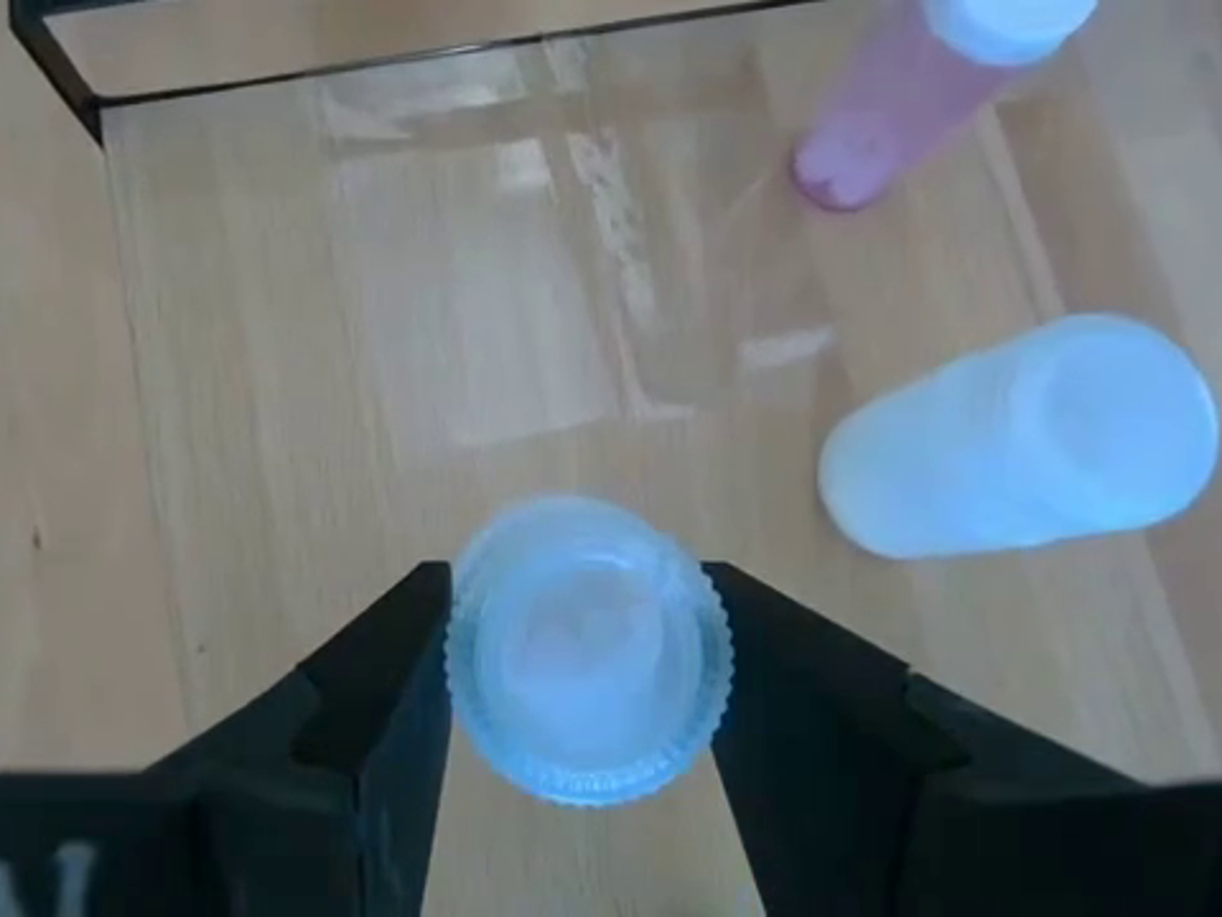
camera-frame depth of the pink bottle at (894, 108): 152 mm
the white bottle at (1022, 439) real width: 32 mm
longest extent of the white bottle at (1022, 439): 64 mm
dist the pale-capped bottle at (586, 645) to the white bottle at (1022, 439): 75 mm
